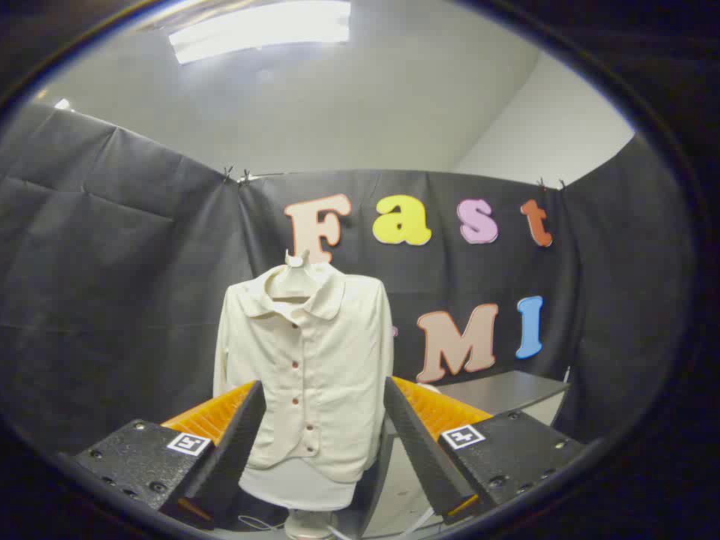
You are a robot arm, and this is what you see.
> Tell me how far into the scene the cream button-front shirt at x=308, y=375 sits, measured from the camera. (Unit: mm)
469
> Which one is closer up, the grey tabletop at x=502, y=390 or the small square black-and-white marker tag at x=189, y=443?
small square black-and-white marker tag
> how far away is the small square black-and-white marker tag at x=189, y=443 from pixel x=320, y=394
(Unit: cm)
46.3
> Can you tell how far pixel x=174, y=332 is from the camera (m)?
0.519
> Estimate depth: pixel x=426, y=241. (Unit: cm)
95.6
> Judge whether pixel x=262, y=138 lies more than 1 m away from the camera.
Yes
